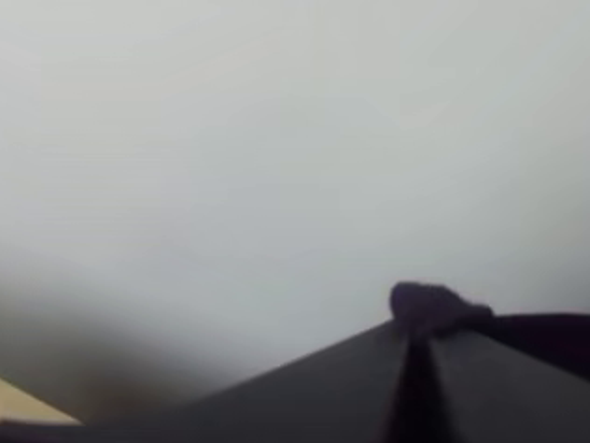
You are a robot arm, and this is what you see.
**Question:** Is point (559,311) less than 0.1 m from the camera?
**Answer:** Nope.

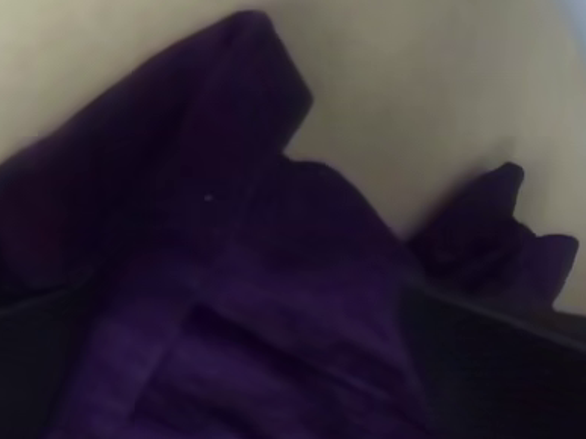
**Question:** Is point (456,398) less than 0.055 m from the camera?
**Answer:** Nope.

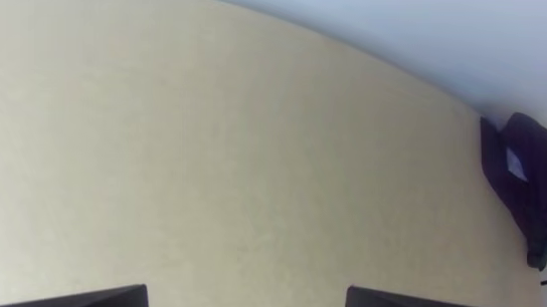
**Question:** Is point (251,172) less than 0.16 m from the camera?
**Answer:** Nope.

